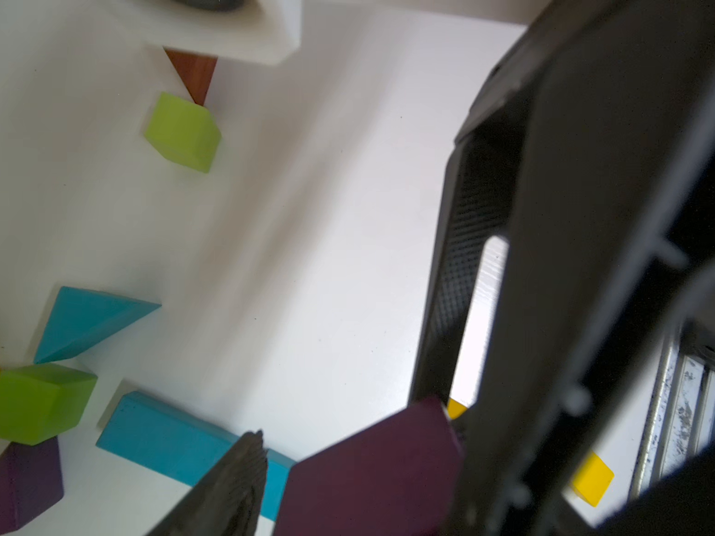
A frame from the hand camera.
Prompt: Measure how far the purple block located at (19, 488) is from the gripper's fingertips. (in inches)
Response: Right now, the purple block located at (19, 488) is 8.0 in from the gripper tips.

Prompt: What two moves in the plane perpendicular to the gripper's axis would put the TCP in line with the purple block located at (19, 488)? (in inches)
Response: To center the purple block located at (19, 488) on the tool axis, the gripper moves 7.3 in left and 3.0 in down.

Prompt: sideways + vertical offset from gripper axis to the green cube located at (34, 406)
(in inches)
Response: In the tool frame, pointing the fingers straight at the green cube located at (34, 406) calls for a shift of 7.1 in left and 1.7 in down.

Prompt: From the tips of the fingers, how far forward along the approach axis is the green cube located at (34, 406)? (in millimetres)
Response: In the pointing direction, the distance still to close between the jaws and the green cube located at (34, 406) is 53 mm.

